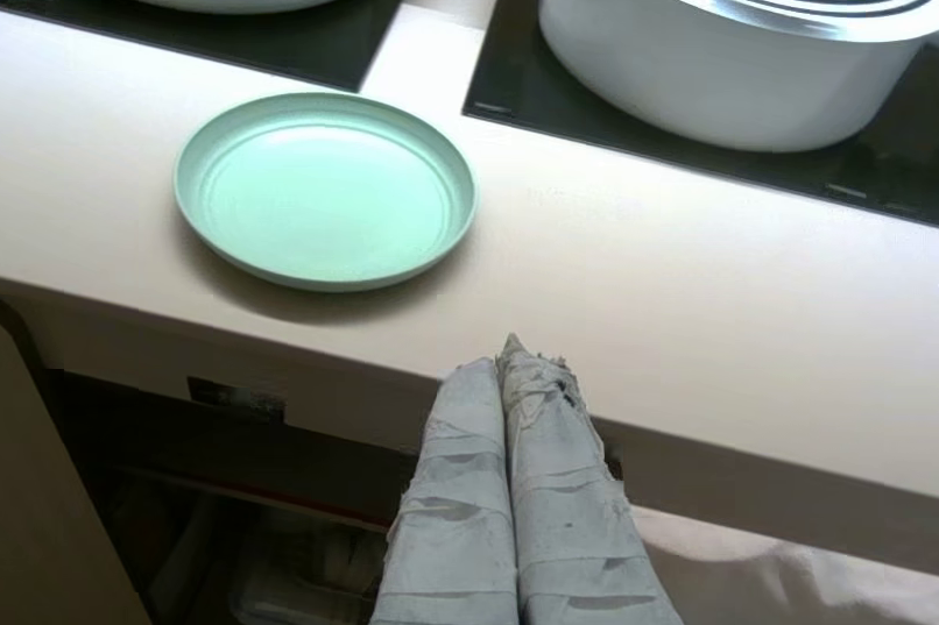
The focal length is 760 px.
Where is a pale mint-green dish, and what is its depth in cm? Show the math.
Pixel: (325, 192)
Opposite edges: (175, 192), (475, 192)
Size in pixels = 475 - 175 = 300 px
Real size ≈ 19.9 cm
Distance from the camera = focal length * real size / size in pixels = 760 * 19.9 / 300 = 50.4 cm
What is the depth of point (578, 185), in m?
0.585
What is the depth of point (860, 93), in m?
0.589
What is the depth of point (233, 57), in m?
0.627
